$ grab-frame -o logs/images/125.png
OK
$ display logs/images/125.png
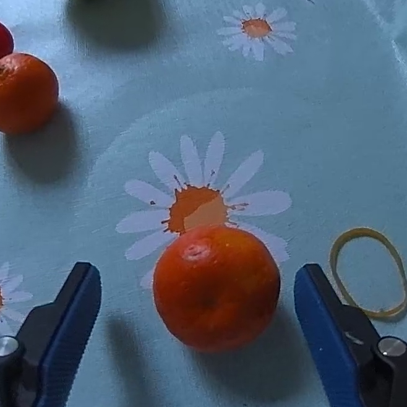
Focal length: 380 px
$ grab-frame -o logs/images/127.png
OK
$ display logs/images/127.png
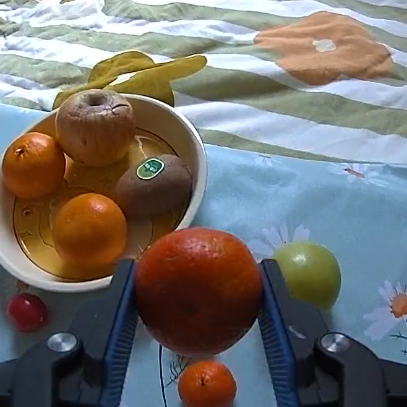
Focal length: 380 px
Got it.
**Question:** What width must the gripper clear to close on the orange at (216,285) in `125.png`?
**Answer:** 1.5in.

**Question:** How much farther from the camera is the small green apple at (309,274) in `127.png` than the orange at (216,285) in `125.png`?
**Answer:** 4.9in.

